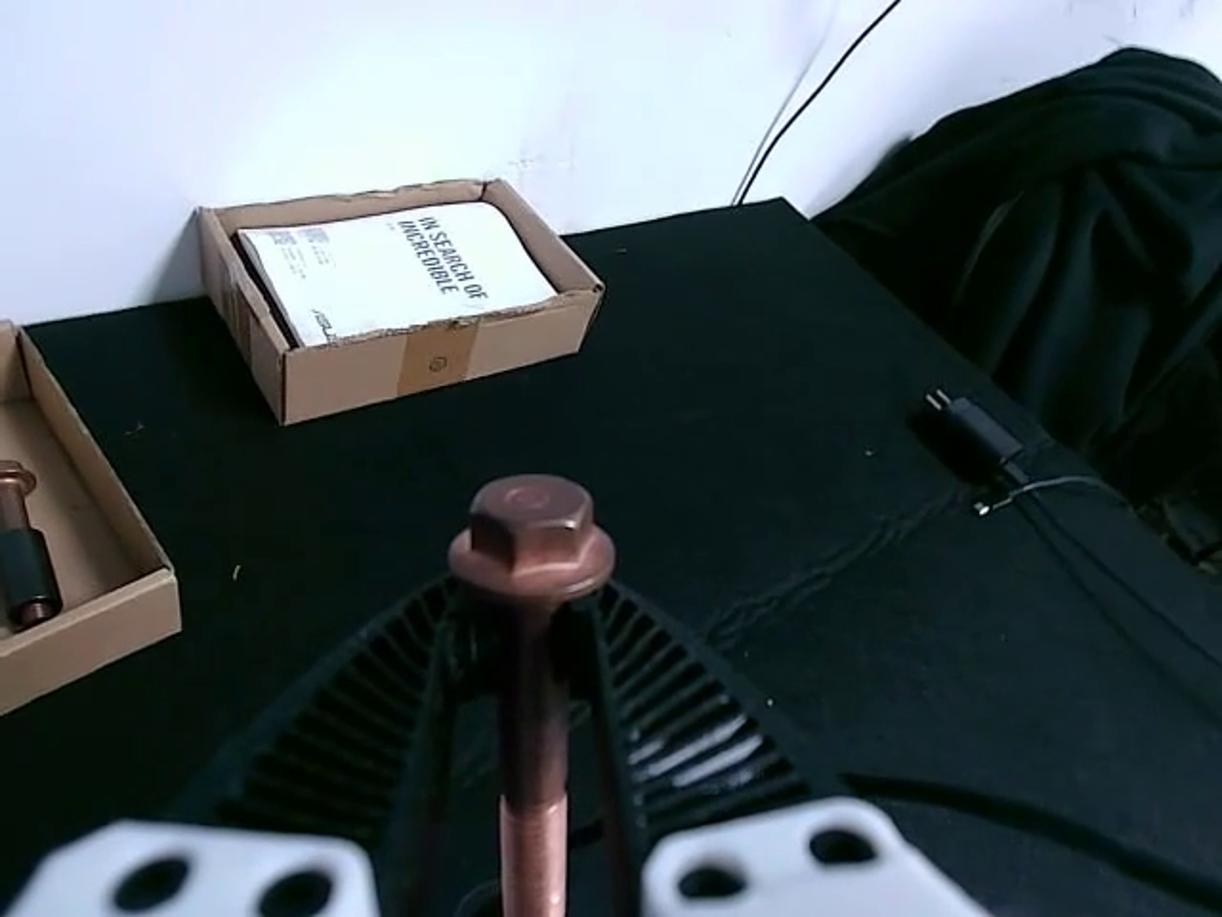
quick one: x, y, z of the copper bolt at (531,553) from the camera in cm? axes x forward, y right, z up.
[11.1, -0.8, -1.4]
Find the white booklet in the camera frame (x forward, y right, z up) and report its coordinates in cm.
[43.6, -7.7, 9.2]
